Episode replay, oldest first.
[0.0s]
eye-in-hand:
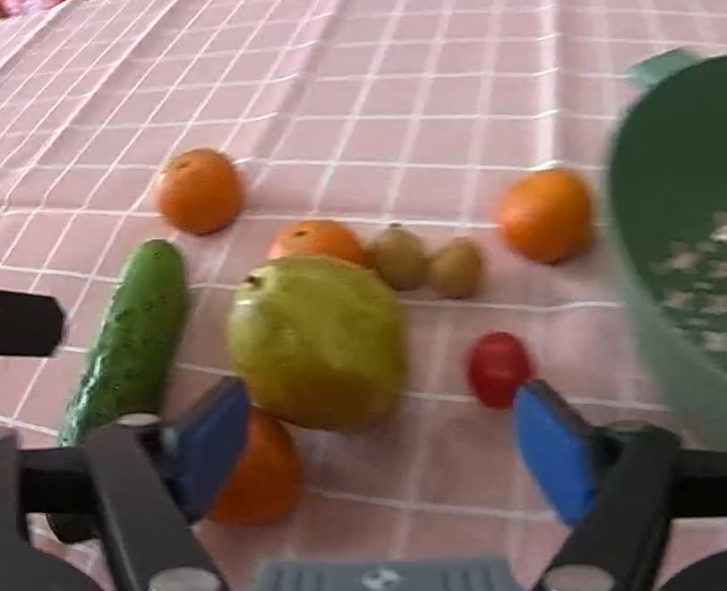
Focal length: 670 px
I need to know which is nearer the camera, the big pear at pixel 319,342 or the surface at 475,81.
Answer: the big pear at pixel 319,342
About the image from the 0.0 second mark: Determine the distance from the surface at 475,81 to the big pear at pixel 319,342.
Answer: about 24.5 centimeters
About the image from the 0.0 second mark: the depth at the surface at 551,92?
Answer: about 37.0 centimeters
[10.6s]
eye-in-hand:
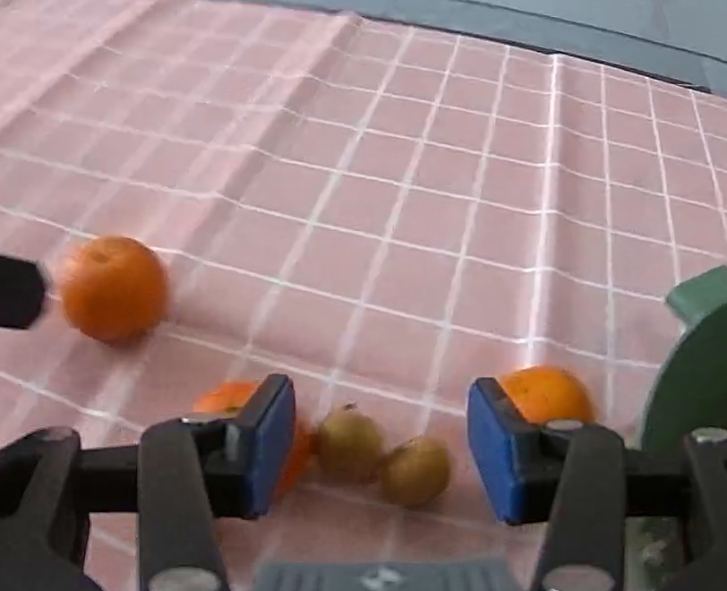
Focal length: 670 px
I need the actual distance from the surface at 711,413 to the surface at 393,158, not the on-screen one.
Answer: about 22.9 centimeters
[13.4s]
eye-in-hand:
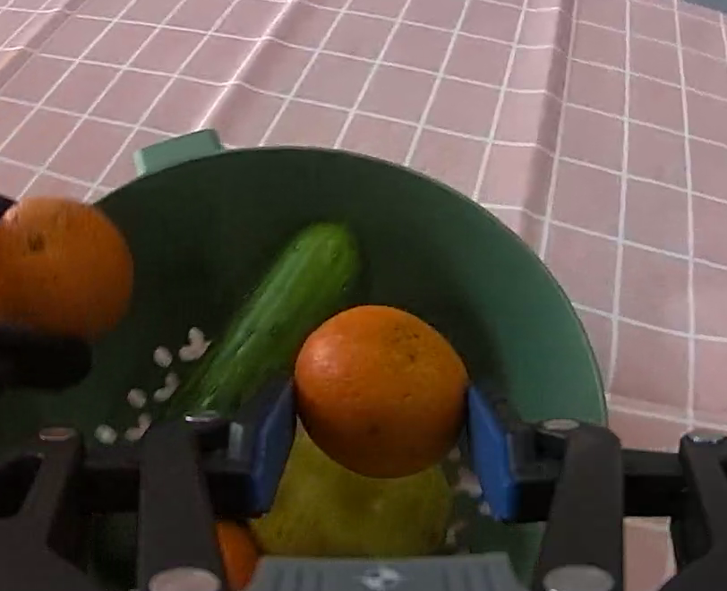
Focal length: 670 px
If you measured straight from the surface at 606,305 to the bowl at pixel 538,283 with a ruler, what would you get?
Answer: about 10.0 centimeters
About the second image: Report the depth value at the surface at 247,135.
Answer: about 38.3 centimeters
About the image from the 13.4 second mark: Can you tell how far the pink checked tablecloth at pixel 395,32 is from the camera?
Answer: about 39.5 centimeters
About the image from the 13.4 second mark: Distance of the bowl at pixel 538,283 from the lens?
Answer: about 20.5 centimeters
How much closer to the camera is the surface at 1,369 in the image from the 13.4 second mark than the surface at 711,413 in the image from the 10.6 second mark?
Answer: 6.9 centimeters
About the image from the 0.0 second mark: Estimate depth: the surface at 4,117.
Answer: about 49.5 centimeters
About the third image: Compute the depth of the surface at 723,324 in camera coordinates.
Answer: about 28.1 centimeters
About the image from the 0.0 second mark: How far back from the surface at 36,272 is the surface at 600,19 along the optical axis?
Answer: about 6.8 centimeters
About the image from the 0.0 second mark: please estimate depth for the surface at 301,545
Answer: about 22.7 centimeters
